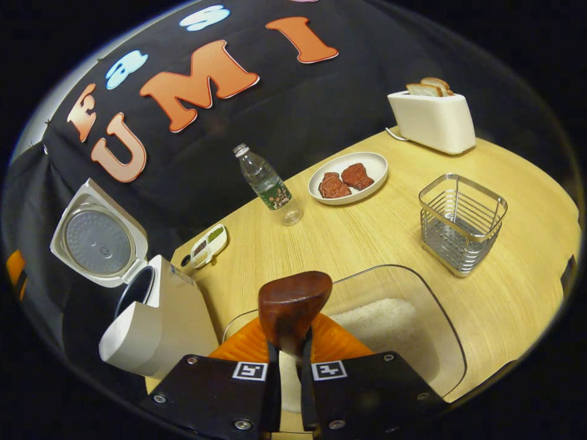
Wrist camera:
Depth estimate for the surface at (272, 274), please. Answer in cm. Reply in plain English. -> Around 38.3 cm.
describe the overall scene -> A fisheye view of a light wood table set up with food and kitchen items: a toaster with bread in it, a wire basket, a clear bottle, a white dish with reddish-brown food, and an open white appliance on the left that looks like a rice cooker. Behind it is a dark backdrop with orange and blue letters on it. The gripper at the bottom is holding a dark reddish-brown object over a clear container.
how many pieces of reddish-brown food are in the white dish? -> two
